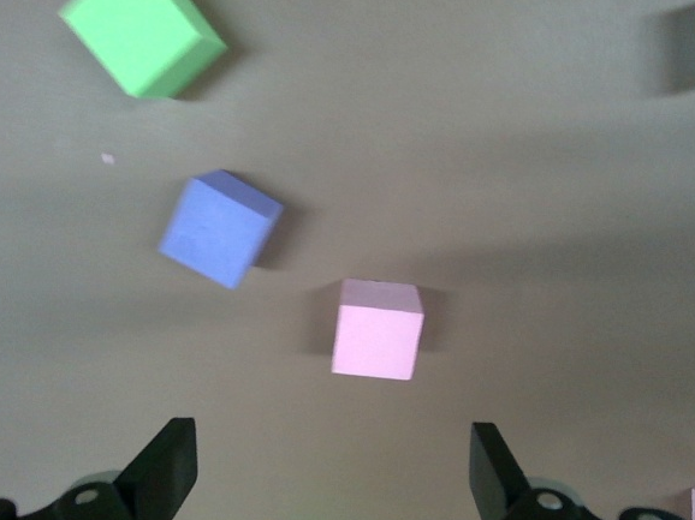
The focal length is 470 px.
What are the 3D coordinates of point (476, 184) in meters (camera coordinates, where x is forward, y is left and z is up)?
(0.374, -0.104, 0.061)

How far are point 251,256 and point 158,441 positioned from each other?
0.218 m

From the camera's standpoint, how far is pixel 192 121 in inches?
14.43

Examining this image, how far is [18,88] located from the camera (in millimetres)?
363

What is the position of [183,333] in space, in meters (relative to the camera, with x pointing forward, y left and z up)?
(0.421, 0.147, -0.066)

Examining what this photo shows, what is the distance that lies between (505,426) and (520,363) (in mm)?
70

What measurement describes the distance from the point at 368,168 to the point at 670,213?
25.3 centimetres

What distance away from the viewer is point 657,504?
1.531 feet

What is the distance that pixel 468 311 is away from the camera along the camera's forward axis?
0.407m

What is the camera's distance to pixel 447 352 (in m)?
0.419

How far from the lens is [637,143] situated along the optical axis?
0.360 metres

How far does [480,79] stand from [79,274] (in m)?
0.367

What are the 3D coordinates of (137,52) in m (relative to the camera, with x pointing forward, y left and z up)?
(0.299, 0.132, 0.131)

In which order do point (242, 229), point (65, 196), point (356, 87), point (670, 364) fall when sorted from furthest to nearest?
point (670, 364) → point (65, 196) → point (356, 87) → point (242, 229)

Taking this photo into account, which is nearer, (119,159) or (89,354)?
(119,159)

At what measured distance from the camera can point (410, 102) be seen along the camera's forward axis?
357mm

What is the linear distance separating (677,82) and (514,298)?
207 mm

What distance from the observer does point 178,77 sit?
0.330 metres

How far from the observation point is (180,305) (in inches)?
16.27

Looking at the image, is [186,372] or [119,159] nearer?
[119,159]

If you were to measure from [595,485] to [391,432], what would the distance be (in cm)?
22.2

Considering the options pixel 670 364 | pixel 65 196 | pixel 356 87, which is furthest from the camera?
pixel 670 364

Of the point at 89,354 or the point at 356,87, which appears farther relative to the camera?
the point at 89,354
